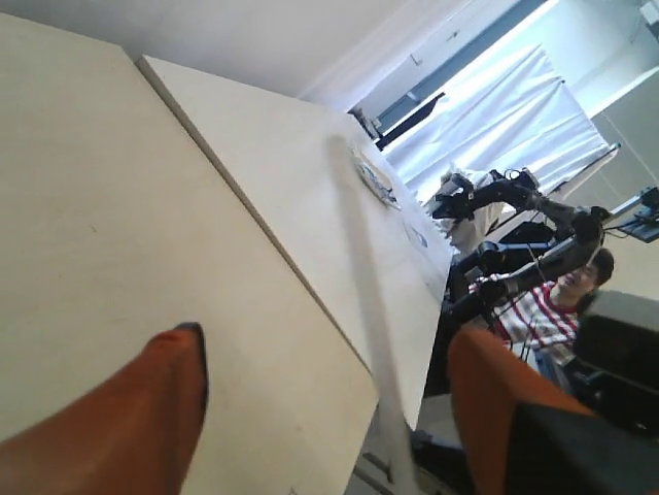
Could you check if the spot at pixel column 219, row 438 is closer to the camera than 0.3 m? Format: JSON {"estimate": false}
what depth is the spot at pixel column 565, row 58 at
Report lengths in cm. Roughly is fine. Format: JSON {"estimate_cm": 532}
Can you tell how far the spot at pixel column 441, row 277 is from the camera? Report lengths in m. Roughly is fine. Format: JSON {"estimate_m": 1.72}
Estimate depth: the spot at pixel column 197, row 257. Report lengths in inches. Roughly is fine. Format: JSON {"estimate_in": 25}
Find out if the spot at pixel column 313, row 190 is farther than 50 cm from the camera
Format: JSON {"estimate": true}
